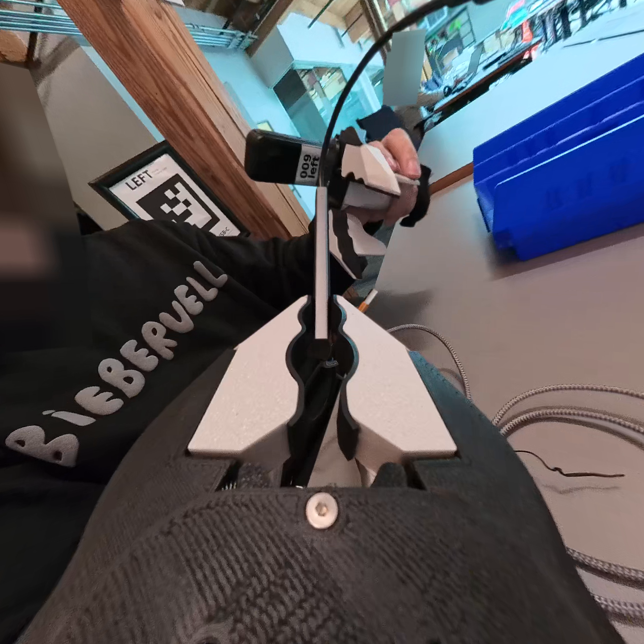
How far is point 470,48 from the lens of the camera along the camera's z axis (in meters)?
4.448

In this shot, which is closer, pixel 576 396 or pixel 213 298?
pixel 576 396

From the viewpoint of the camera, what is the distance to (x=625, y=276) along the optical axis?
235 millimetres

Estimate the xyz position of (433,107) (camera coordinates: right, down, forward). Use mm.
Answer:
(1137, -2193, 2762)

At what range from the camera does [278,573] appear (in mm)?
42

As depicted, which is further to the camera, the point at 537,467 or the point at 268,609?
the point at 537,467

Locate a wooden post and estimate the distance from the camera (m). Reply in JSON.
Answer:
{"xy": [174, 87], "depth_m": 0.691}

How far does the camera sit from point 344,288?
40.6cm

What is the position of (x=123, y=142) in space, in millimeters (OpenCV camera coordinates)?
(-2022, -1824, 2748)

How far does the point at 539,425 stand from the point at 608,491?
4.6 cm

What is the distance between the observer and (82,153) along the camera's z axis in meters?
2.858

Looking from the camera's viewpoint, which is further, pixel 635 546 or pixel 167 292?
pixel 167 292

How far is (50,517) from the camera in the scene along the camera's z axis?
23.5cm

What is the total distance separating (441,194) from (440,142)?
0.563 m

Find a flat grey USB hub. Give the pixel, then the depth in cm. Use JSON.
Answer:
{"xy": [321, 265], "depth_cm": 14.9}

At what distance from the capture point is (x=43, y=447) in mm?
255

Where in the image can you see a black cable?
[352, 83]

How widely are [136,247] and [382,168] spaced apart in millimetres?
401

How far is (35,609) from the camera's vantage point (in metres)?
0.201

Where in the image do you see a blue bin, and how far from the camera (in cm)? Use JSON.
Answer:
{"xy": [557, 174], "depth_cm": 25.1}

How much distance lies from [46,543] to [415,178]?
444 mm
